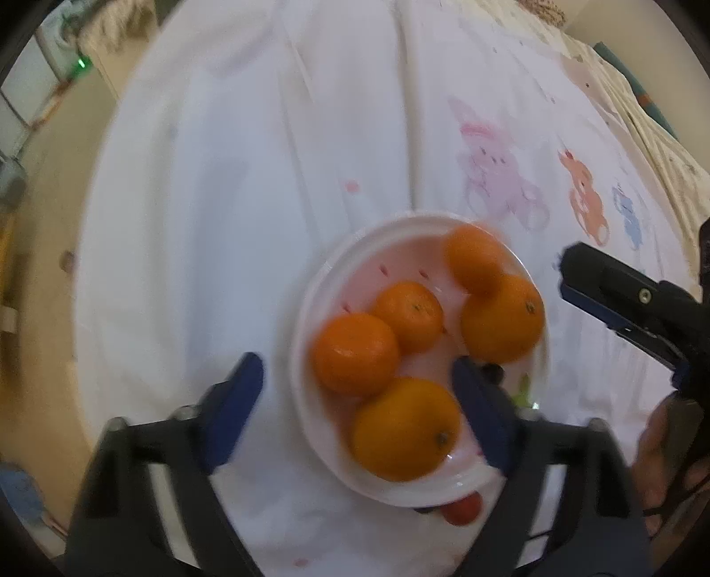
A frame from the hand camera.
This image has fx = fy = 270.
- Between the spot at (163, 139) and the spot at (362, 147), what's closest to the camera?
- The spot at (163, 139).
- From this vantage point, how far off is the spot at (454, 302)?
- Approx. 19.1 centimetres.
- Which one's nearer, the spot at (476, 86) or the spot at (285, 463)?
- The spot at (285, 463).
